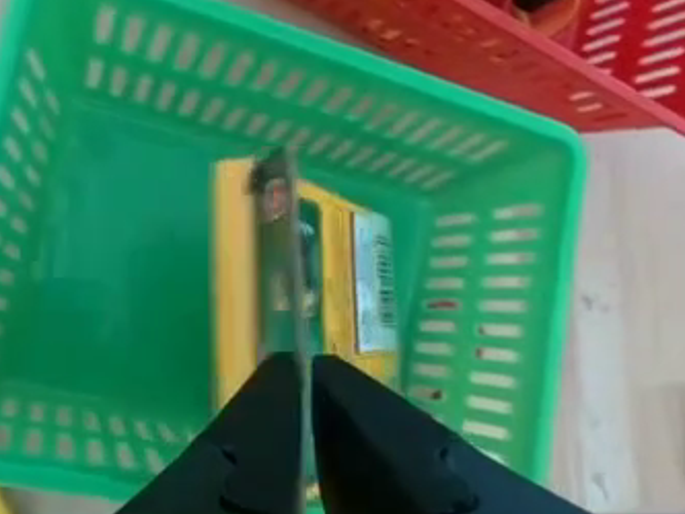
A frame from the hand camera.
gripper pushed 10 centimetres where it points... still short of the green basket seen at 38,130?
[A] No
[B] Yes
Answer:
A
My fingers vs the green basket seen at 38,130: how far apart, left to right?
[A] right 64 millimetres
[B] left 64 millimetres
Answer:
B
